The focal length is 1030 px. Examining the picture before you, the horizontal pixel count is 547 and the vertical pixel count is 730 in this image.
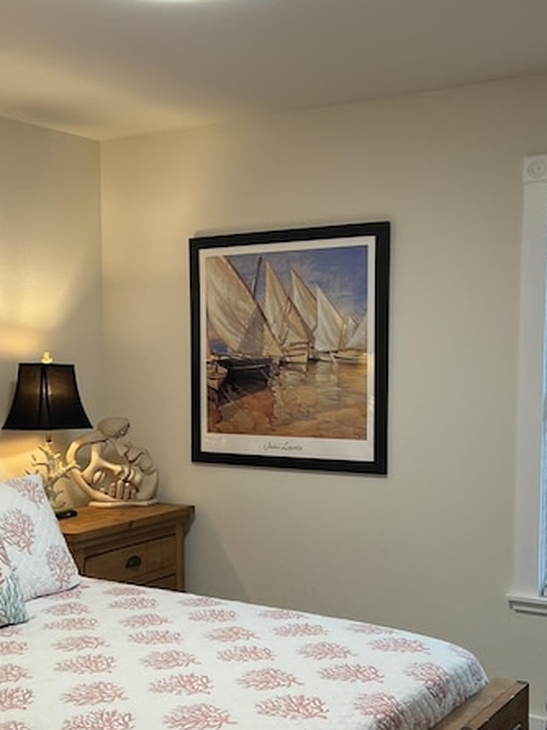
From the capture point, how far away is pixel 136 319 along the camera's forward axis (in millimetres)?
4788

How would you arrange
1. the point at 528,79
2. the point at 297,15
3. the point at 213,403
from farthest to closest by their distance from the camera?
the point at 213,403 → the point at 528,79 → the point at 297,15

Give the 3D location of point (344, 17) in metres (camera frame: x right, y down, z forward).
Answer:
(0.20, -1.02, 3.13)

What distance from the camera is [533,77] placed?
385 cm

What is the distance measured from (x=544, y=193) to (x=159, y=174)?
1724 millimetres

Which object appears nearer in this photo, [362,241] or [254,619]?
[254,619]

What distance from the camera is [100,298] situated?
16.0 feet

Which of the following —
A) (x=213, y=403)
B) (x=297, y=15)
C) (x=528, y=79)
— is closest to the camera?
(x=297, y=15)

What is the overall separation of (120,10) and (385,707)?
2.04 meters

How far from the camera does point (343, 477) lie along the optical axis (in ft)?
13.9

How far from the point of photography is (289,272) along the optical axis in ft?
14.2

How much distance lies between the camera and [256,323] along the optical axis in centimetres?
442

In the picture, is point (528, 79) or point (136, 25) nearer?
point (136, 25)

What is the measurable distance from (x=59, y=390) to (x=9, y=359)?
293 millimetres

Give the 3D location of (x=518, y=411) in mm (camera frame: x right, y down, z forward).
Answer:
(899, 177, 3897)

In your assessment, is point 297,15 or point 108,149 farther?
point 108,149

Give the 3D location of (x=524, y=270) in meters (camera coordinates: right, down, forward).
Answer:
(0.91, -0.34, 3.87)

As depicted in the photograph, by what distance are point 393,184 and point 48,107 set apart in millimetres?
1407

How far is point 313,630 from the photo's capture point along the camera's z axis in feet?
9.82

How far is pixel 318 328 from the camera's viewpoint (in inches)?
168

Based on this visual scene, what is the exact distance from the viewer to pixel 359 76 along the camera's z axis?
379 centimetres

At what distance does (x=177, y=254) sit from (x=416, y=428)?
4.45 ft

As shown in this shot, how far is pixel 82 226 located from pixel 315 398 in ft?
4.54
